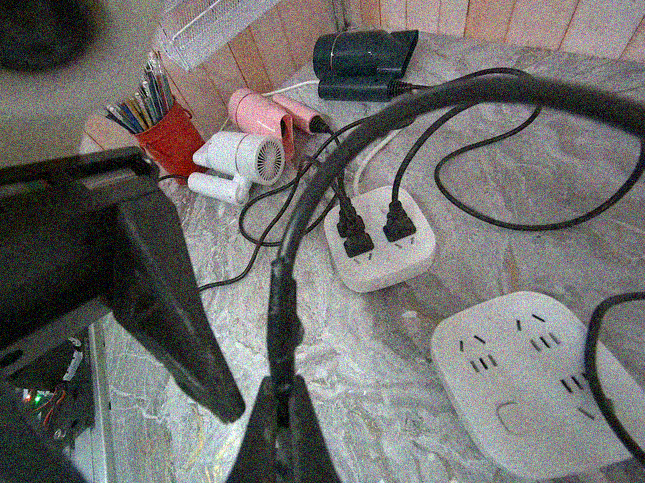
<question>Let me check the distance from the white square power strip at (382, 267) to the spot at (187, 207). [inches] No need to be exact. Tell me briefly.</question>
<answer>About 14 in apart.</answer>
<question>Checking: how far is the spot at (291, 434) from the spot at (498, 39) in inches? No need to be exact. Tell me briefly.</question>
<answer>Roughly 22 in.</answer>
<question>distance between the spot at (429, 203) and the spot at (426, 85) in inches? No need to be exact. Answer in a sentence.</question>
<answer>I get 8 in.</answer>
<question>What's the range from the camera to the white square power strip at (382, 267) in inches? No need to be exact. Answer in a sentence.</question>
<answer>I'd say 10 in.</answer>
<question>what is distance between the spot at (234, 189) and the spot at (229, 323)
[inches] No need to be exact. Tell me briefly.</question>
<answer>7 in</answer>
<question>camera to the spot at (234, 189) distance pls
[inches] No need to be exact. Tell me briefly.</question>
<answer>15 in, roughly.</answer>
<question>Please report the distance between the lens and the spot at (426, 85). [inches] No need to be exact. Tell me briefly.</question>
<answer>17 in, roughly.</answer>
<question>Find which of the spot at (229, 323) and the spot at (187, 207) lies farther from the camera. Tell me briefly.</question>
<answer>The spot at (187, 207), by depth.</answer>
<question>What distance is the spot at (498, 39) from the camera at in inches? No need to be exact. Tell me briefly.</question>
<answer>About 17 in from the camera.</answer>
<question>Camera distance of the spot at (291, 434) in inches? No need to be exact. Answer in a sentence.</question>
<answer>I'd estimate 3 in.</answer>
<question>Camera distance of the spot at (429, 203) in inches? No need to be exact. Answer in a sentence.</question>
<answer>I'd say 13 in.</answer>
